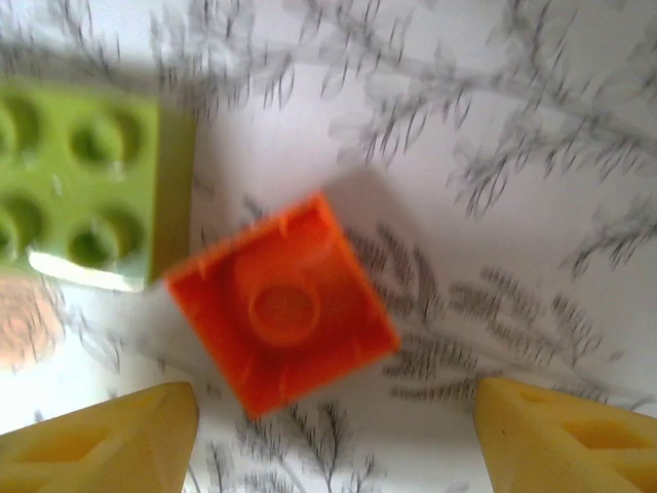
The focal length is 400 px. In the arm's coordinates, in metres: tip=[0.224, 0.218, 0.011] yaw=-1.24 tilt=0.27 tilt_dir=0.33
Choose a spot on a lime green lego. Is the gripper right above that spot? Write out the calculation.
Lime green lego: pixel (77, 189)
Where the gripper would land: (336, 395)
Gap right in the picture ~ -0.041 m
Gap up in the picture ~ 0.050 m
Picture right, in the arm's axes = (cos(yaw), sin(yaw)) = (cos(-1.24), sin(-1.24)) = (0.325, -0.946)
Picture up, in the arm's axes = (-sin(yaw), cos(yaw)) = (0.946, 0.325)
Move = gap right * picture right + gap up * picture up = -0.041 * (0.325, -0.946) + 0.050 * (0.946, 0.325) = (0.034, 0.055) m
Goal = tip + move = (0.224, 0.218) + (0.034, 0.055) = (0.258, 0.273) m
Distance to move = sqrt(0.034**2 + 0.055**2) = 0.065 m
Lined up (within 0.02 m)? 0.065 >= 0.02, so no
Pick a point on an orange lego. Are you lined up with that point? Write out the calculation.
Orange lego: pixel (282, 313)
Where the gripper would land: (336, 395)
Gap right in the picture ~ -0.010 m
Gap up in the picture ~ 0.027 m
Picture right, in the arm's axes = (cos(yaw), sin(yaw)) = (cos(-1.24), sin(-1.24)) = (0.325, -0.946)
Picture up, in the arm's axes = (-sin(yaw), cos(yaw)) = (0.946, 0.325)
Move = gap right * picture right + gap up * picture up = -0.010 * (0.325, -0.946) + 0.027 * (0.946, 0.325) = (0.022, 0.018) m
Goal = tip + move = (0.224, 0.218) + (0.022, 0.018) = (0.246, 0.236) m
Distance to move = sqrt(0.022**2 + 0.018**2) = 0.028 m
Lined up (within 0.02 m)? 0.028 >= 0.02, so no
